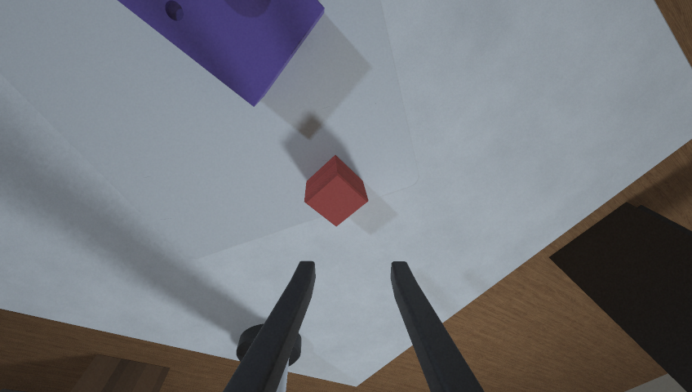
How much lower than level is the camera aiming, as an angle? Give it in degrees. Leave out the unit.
58
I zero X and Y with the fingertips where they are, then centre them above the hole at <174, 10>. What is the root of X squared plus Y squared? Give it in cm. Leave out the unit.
16
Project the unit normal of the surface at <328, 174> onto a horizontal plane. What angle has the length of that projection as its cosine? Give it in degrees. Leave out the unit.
1
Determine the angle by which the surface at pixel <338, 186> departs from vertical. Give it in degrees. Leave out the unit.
90
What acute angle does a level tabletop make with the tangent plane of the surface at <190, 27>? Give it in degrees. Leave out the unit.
0
